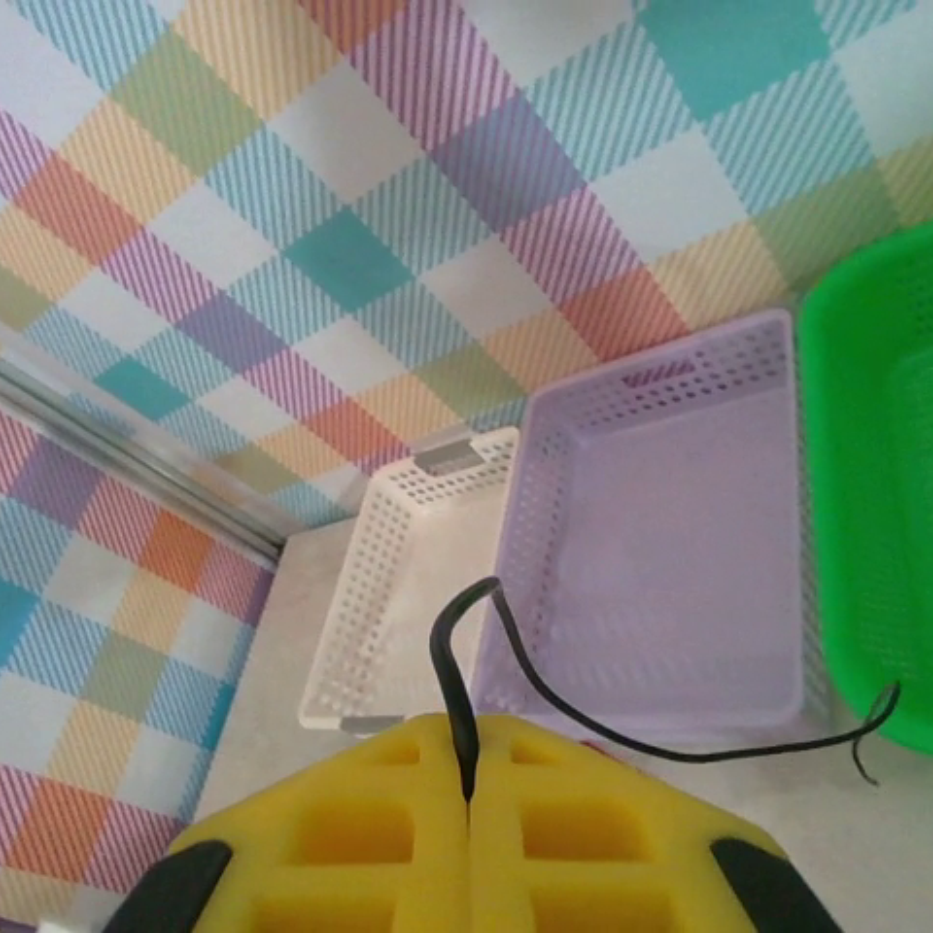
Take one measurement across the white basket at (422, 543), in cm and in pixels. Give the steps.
Real span ≈ 29.8 cm
Edge pixels: (367, 729), (457, 444)
Span in pixels = √((457 - 367)² + (729 - 444)²) = 299 px
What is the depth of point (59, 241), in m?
0.711
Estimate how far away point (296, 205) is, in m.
0.632
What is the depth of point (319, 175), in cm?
60.4
